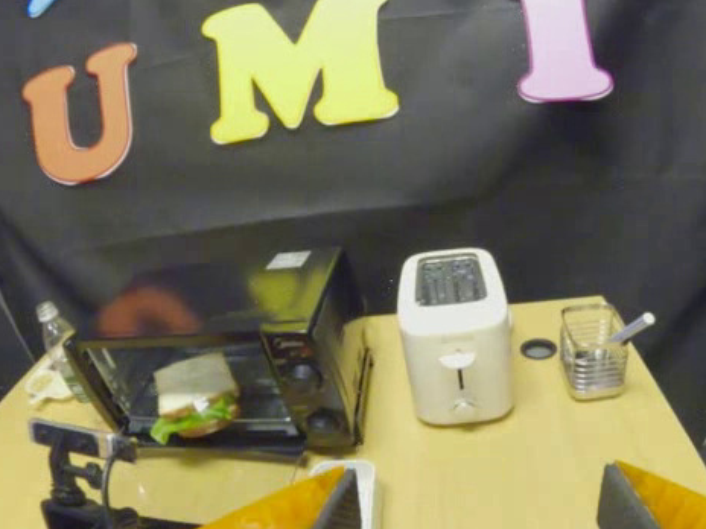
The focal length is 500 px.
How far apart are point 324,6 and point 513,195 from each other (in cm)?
52.6

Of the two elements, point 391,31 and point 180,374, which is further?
point 391,31

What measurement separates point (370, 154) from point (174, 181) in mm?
396

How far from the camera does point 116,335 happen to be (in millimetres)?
516

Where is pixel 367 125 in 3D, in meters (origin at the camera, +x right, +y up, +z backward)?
(0.018, 0.278, -0.833)

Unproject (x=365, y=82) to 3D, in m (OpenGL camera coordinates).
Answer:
(0.010, 0.364, -0.813)

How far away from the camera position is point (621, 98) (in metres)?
0.709

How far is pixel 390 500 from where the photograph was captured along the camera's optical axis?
17.28 inches

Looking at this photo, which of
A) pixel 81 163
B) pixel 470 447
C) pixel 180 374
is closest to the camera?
pixel 470 447

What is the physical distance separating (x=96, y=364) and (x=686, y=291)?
40.19 inches

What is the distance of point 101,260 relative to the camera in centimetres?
99.7

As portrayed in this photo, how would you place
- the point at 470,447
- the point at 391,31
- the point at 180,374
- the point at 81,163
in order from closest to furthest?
the point at 470,447, the point at 180,374, the point at 391,31, the point at 81,163

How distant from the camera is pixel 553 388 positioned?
1.778ft

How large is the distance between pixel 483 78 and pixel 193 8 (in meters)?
0.585

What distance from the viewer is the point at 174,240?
958mm

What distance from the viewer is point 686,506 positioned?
86 mm

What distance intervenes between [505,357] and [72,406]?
71.7 cm

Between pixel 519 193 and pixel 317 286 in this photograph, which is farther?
pixel 519 193

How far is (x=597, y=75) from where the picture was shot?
0.706 metres

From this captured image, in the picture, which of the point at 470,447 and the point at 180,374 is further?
the point at 180,374

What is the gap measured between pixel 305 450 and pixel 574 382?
32.8cm

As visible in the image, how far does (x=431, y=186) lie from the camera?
840 mm

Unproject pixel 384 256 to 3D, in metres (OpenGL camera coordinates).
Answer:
(0.057, 0.018, -0.905)
